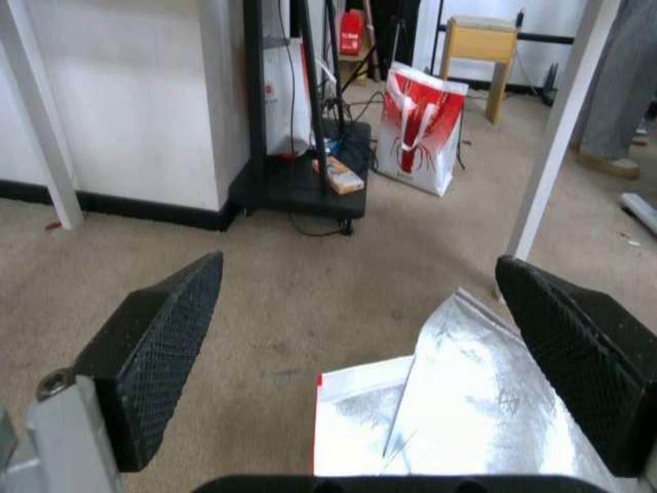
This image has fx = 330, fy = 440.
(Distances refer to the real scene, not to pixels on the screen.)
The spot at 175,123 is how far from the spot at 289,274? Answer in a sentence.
That's roughly 0.42m.

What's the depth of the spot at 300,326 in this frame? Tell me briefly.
0.75m or so.

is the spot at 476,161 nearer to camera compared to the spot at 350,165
no

